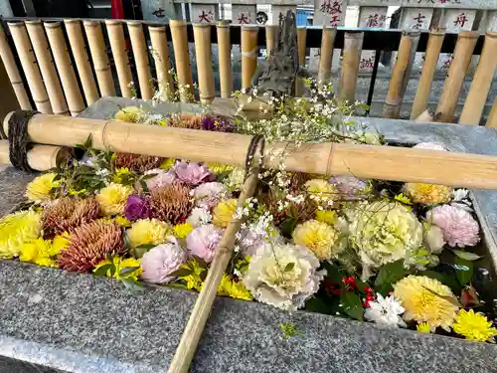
| the yellow chrysanthemum @ (426, 301) vs the purple flower @ (191, 172) (larger) | yellow chrysanthemum |
| real distance the pink carnation @ (455, 225) to the purple flower @ (191, 172) (centimetres) | 47.7 |
| physical length of the pink carnation @ (455, 225) (centimetres) | 9.2 |
| the small white flower @ (386, 311) grasp width (centimetres) | 6.0 |
| the vertical bamboo slat @ (65, 68) aperture needed (centimetres) | 5.1 |
| the bamboo pole @ (47, 67) grasp width (centimetres) | 5.0 |
